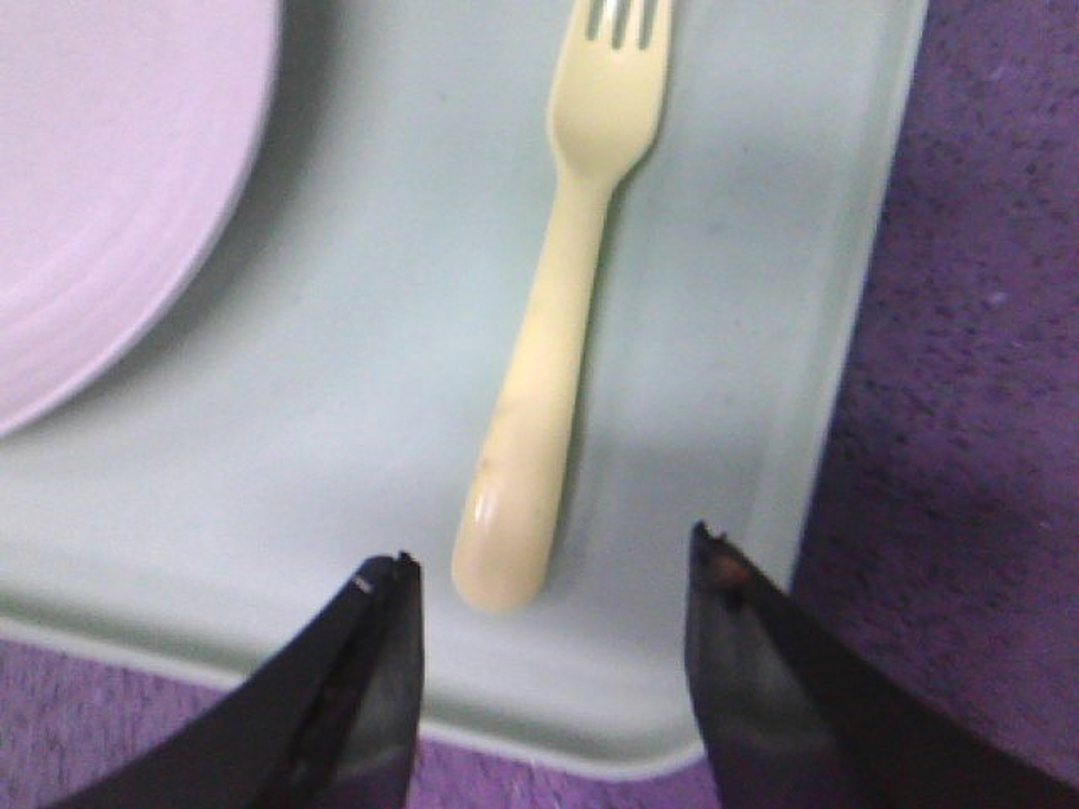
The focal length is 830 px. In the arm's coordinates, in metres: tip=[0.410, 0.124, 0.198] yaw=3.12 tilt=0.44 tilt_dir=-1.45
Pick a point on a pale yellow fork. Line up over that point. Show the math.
Pale yellow fork: at (604, 105)
Spot straight below the gripper: (576, 543)
Error right in the picture ~ 0.009 m
Error up in the picture ~ 0.106 m
Picture right, in the arm's axes = (cos(yaw), sin(yaw)) = (cos(3.12), sin(3.12)) = (-1.000, 0.022)
Picture up, in the arm's axes = (-sin(yaw), cos(yaw)) = (-0.022, -1.000)
Move = error right * picture right + error up * picture up = 0.009 * (-1.000, 0.022) + 0.106 * (-0.022, -1.000) = (-0.011, -0.106) m
Target = tip + move = (0.410, 0.124) + (-0.011, -0.106) = (0.399, 0.018) m
Distance to move = sqrt((-0.011)**2 + (-0.106)**2) = 0.107 m
Lined up before moving (within 0.02 m)? 0.107 >= 0.02, so no
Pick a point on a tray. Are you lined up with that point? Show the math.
Tray: at (287, 433)
Spot straight below the gripper: (576, 543)
Error right in the picture ~ -0.072 m
Error up in the picture ~ 0.028 m
Picture right, in the arm's axes = (cos(yaw), sin(yaw)) = (cos(3.12), sin(3.12)) = (-1.000, 0.022)
Picture up, in the arm's axes = (-sin(yaw), cos(yaw)) = (-0.022, -1.000)
Move = error right * picture right + error up * picture up = -0.072 * (-1.000, 0.022) + 0.028 * (-0.022, -1.000) = (0.071, -0.030) m
Target = tip + move = (0.410, 0.124) + (0.071, -0.030) = (0.481, 0.094) m
Distance to move = sqrt(0.071**2 + (-0.030)**2) = 0.077 m
Lined up (within 0.02 m)? 0.077 >= 0.02, so no
